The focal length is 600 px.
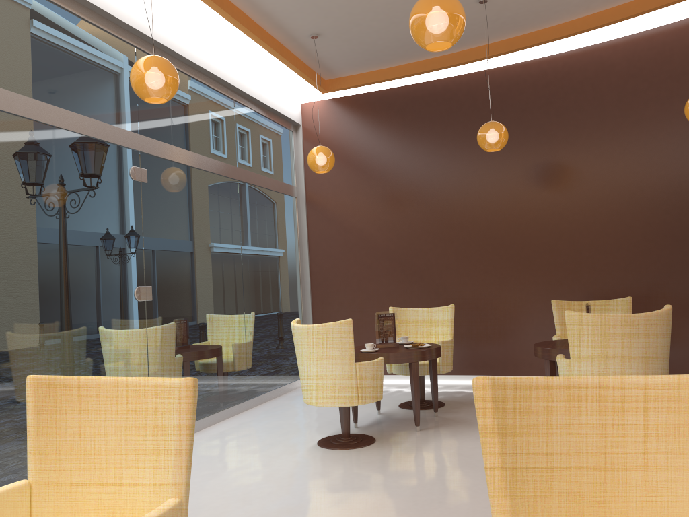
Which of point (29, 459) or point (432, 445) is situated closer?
point (29, 459)

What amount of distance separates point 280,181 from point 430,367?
3.27 meters

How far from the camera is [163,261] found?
523 cm

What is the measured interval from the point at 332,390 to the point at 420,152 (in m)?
3.97

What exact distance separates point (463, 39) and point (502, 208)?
2002mm

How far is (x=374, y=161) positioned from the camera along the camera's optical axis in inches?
307

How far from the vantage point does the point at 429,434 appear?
495cm

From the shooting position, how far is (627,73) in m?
6.46

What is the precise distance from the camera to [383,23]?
6268mm

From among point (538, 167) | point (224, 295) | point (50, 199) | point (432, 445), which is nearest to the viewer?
point (50, 199)

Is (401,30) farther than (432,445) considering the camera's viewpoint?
Yes

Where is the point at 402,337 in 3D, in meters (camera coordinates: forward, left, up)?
(5.77, -0.56, -0.76)

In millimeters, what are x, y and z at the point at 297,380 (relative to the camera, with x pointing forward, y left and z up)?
(7659, 609, -1559)

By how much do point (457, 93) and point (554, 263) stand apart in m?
2.40

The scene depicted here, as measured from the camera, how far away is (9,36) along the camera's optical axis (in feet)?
12.7

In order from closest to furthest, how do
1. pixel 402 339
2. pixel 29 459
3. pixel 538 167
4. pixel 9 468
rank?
pixel 29 459 → pixel 9 468 → pixel 402 339 → pixel 538 167

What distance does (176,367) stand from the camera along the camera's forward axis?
5.31m

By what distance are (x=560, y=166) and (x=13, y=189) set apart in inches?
218

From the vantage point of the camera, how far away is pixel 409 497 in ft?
11.5

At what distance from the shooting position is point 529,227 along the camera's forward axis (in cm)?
700

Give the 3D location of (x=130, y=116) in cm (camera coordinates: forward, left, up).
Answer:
(495, 178, 118)

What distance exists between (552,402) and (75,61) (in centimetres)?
423

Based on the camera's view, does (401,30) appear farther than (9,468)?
Yes
